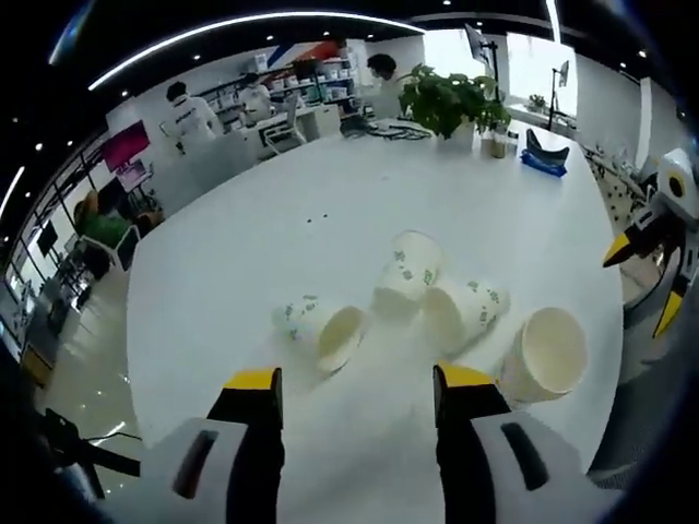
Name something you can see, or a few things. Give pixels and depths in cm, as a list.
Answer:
- potted plant (448, 98): 50.9 cm

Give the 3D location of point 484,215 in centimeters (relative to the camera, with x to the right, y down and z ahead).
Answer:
(25.0, -8.8, 39.4)

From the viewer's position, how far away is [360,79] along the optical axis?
13.802 ft

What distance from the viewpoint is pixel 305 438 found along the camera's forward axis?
7.10 inches

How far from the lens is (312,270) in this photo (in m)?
0.35

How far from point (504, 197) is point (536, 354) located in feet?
1.40

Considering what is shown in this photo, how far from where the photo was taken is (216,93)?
315.9 centimetres

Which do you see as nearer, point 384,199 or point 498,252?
point 498,252

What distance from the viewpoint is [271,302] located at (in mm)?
316

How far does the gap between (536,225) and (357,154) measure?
0.58m

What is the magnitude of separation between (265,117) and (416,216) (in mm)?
3617

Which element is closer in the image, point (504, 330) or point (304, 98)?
point (504, 330)

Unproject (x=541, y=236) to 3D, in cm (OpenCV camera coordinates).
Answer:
(34.9, -4.6, 33.1)

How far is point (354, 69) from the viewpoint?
4.08m

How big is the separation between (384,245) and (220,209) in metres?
0.52

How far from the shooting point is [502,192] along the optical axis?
44.8 cm

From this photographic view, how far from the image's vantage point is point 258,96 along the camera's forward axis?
2.70m

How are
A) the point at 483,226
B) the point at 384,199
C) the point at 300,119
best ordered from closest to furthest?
1. the point at 483,226
2. the point at 384,199
3. the point at 300,119
